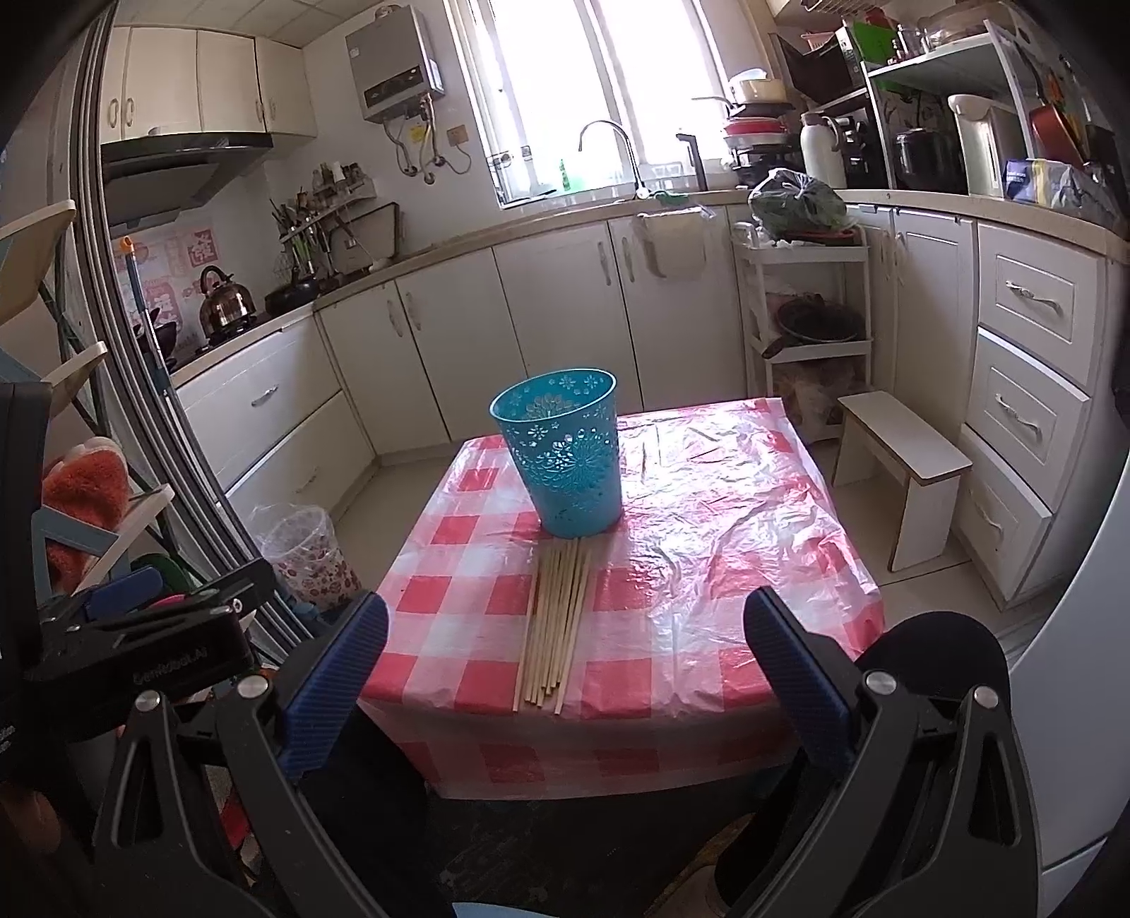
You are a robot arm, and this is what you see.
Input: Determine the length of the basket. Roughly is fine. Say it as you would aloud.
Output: nineteen centimetres
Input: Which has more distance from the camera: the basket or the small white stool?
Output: the small white stool
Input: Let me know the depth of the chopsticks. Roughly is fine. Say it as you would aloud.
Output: thirty-nine centimetres
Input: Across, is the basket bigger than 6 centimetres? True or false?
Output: true
